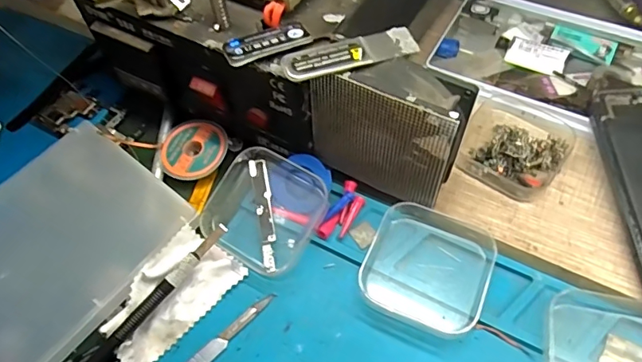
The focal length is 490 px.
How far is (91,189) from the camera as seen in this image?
29.1 centimetres

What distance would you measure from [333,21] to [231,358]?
0.185 meters

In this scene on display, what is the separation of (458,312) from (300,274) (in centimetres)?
8.6

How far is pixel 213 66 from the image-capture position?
0.280 metres

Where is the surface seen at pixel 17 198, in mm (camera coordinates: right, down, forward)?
(-175, 10, 282)

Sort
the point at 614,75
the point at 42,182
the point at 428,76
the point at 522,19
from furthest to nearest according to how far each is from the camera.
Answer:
1. the point at 522,19
2. the point at 614,75
3. the point at 42,182
4. the point at 428,76

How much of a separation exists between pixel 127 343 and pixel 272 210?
103mm

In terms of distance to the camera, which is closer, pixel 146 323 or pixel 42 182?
pixel 146 323

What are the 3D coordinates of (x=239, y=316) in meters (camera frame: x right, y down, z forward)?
(-0.044, 0.072, 0.263)

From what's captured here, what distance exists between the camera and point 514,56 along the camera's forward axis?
1.172 ft

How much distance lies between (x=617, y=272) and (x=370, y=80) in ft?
0.573

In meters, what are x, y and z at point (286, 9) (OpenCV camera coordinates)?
(-0.018, -0.091, 0.260)

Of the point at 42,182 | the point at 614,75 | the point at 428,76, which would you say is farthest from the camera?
the point at 614,75

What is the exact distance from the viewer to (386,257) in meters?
0.273

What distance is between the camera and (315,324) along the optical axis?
0.260m

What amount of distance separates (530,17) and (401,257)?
236mm

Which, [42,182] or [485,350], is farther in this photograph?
[42,182]

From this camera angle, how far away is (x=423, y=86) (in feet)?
0.779

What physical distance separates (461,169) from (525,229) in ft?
0.173

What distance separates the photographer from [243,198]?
0.299m

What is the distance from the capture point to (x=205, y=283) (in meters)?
0.271

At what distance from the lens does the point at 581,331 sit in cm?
24.7

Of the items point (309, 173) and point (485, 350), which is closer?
point (485, 350)
